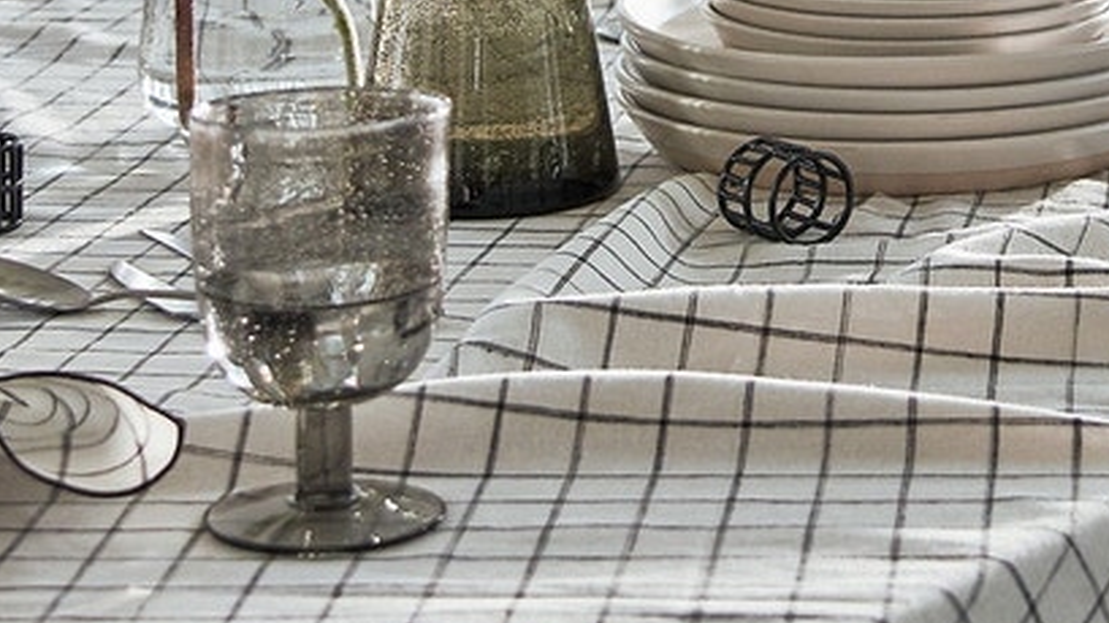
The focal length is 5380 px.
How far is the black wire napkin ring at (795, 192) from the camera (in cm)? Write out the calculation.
Endpoints: (715, 195), (857, 195)
Real size ≈ 6.1 cm
Size in pixels = 857 − 715 = 142 px
Depth = focal length × real size / size in pixels = 5380 × 6.1 / 142 = 231.1 cm
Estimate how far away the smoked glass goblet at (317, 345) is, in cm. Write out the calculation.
Endpoints: (317, 86), (317, 555)
Real size ≈ 16.4 cm
Size in pixels = 555 − 86 = 469 px
Depth = focal length × real size / size in pixels = 5380 × 16.4 / 469 = 188.1 cm
